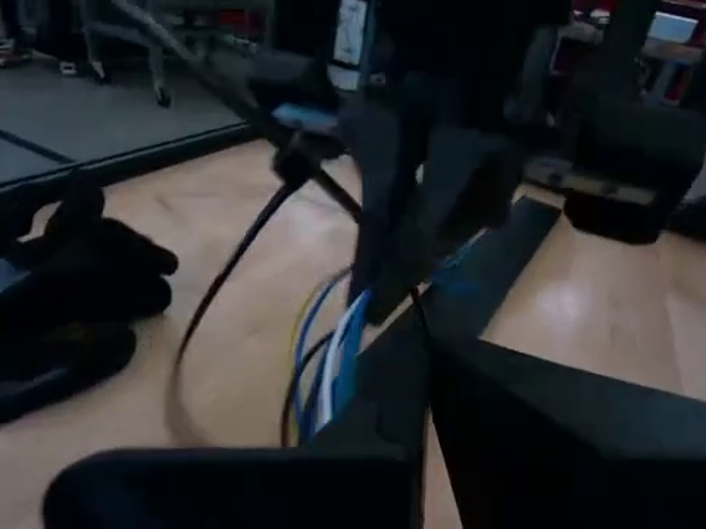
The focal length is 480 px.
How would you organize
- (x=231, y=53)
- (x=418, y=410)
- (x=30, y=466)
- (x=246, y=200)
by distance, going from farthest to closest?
1. (x=231, y=53)
2. (x=246, y=200)
3. (x=30, y=466)
4. (x=418, y=410)

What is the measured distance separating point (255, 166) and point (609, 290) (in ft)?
1.206

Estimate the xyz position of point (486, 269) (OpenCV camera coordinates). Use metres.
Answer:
(0.111, 0.004, 0.389)

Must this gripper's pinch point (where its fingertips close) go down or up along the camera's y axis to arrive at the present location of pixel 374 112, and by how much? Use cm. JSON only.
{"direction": "up", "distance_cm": 8.1}

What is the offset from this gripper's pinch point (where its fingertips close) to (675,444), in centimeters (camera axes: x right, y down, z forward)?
(1.4, -0.2, -6.4)

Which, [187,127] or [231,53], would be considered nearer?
[187,127]

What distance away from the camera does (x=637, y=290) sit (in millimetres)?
410

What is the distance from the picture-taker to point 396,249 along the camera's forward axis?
17.3cm

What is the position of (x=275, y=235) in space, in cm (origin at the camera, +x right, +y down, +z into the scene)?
(-6.3, -2.3, 39.7)

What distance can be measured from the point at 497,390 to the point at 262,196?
409 mm

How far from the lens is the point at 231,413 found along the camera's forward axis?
0.240 m

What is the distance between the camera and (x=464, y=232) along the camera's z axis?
0.187 metres

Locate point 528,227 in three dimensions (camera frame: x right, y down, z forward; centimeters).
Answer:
(17.9, -3.8, 47.3)

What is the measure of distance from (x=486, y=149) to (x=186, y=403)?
186 mm

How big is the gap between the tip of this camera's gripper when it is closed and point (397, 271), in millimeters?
65

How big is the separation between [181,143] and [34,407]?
1.068ft

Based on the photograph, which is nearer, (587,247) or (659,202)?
(659,202)

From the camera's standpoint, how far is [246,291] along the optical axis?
0.326 metres

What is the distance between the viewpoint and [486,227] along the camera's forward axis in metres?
0.198

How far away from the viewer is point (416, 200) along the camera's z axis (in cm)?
17.8

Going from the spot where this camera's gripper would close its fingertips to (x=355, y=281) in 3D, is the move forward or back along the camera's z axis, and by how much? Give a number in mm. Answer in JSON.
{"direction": "forward", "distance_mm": 72}

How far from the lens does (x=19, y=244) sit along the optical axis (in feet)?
0.862

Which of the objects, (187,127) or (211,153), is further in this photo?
(187,127)

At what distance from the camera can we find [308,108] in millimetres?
216

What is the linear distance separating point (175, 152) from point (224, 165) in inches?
1.85

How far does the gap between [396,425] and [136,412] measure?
209mm

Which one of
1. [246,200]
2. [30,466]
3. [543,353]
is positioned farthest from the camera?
[246,200]
